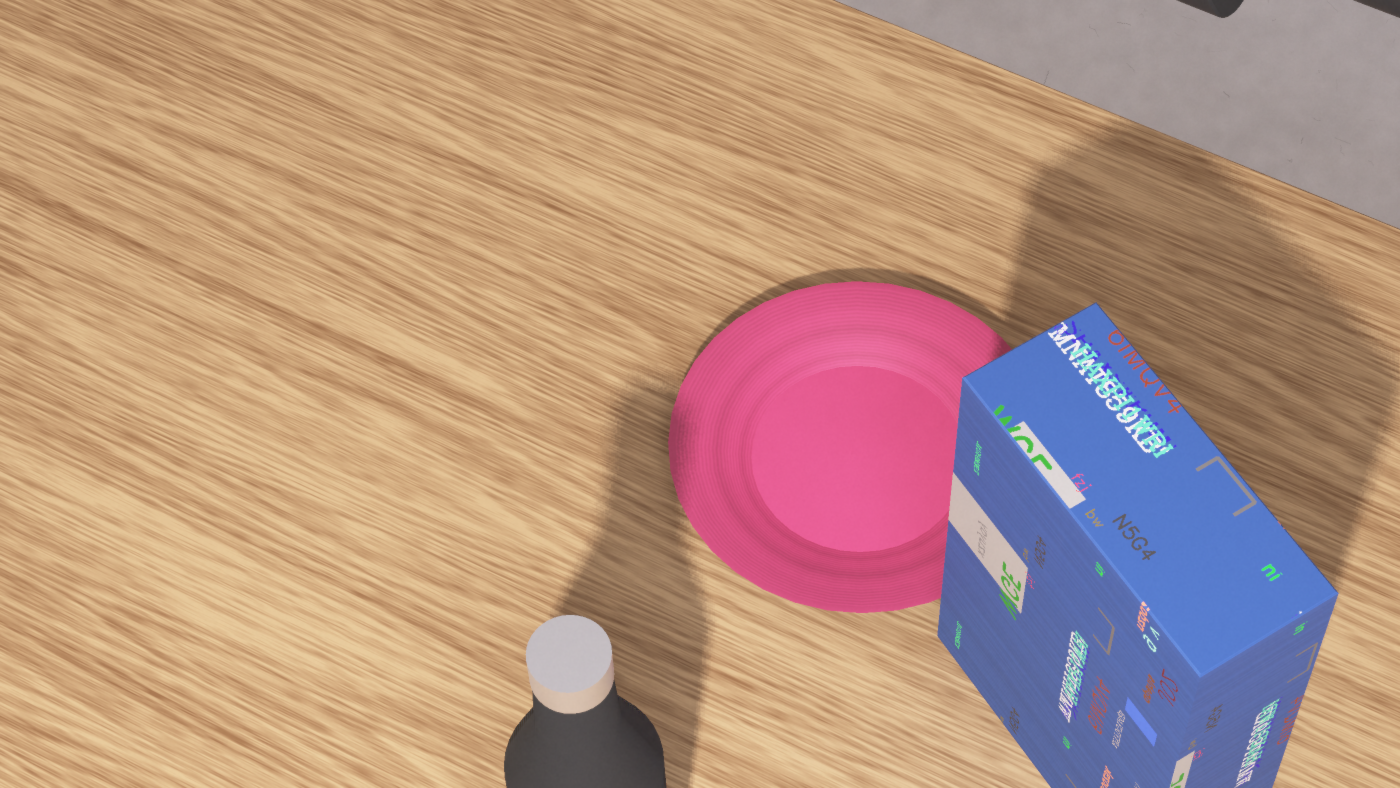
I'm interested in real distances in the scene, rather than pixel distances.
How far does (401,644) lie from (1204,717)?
379 mm

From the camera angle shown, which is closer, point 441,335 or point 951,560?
point 951,560

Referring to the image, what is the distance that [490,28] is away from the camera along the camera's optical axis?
1.490 m

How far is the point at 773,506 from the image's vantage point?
4.415 feet

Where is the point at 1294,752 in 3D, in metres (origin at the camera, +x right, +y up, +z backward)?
(0.250, -0.151, -1.284)

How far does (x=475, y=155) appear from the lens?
1452 mm

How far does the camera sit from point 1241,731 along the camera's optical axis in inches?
45.02

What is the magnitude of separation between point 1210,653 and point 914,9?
4.166 feet

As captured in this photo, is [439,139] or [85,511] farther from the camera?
[439,139]

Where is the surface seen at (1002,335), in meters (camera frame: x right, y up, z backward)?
(0.138, 0.027, -1.393)

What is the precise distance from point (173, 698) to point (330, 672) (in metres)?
0.068

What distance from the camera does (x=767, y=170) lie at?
144.3 centimetres

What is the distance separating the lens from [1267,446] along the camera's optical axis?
1.360 meters

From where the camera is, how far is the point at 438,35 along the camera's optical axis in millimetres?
1489

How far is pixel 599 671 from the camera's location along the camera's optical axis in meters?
1.055

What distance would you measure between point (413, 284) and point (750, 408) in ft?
0.565

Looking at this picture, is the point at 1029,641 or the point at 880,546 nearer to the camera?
the point at 1029,641
